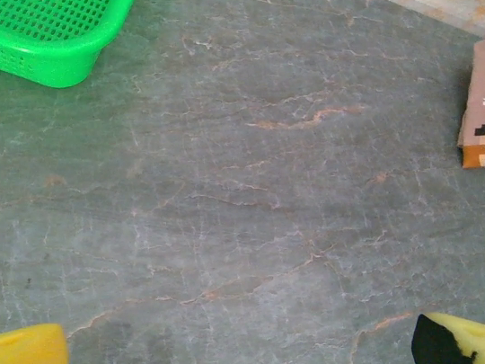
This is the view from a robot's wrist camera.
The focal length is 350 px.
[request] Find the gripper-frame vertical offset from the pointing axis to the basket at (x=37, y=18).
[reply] Go 3.3 inches up.
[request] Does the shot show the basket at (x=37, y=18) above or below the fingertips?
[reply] In the shot, the basket at (x=37, y=18) is above the fingertips.
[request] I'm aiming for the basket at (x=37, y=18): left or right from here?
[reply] Looks like left.
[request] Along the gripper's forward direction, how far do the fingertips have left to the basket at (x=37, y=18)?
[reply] Around 13.7 inches to go.
